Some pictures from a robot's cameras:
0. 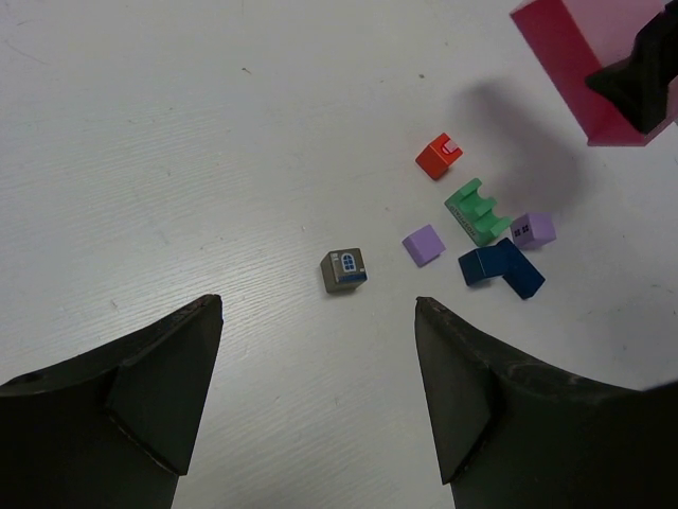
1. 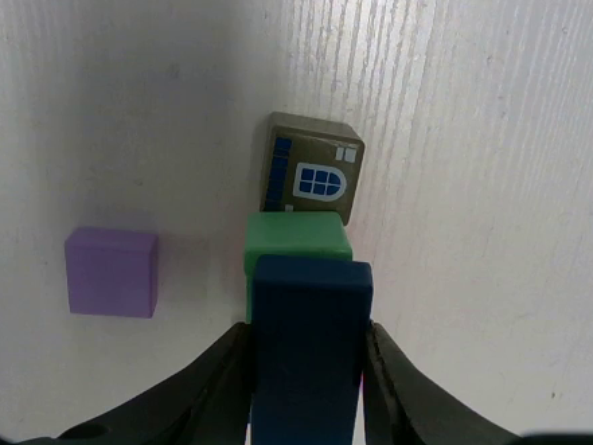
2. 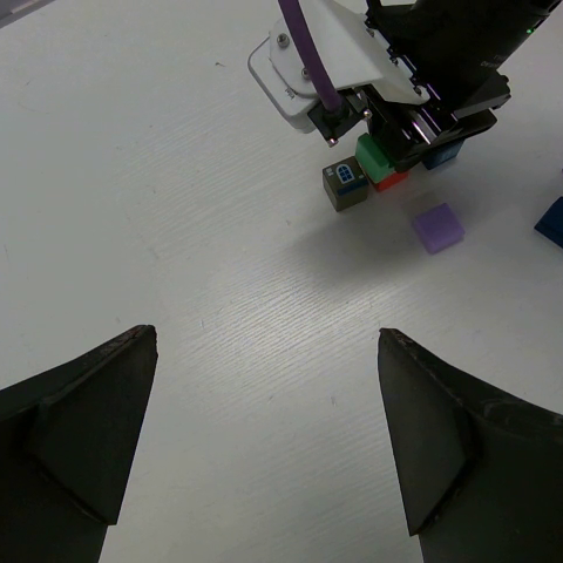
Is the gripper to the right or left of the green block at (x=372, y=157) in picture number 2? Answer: Left
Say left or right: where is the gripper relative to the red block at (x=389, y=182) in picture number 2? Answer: Left
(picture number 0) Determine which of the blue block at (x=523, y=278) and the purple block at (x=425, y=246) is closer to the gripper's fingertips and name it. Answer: The purple block
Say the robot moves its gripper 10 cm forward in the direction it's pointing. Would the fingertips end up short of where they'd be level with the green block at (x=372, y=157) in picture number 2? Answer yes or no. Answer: Yes
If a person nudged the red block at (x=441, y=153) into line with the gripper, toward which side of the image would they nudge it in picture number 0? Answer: Left
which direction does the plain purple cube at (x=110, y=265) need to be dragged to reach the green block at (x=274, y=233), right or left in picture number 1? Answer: Right
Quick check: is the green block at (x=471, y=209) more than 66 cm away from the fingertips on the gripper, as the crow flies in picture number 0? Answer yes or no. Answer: No
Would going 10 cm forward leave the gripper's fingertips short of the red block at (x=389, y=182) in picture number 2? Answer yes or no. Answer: Yes
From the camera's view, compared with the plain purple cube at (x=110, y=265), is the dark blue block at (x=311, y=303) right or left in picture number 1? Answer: Right
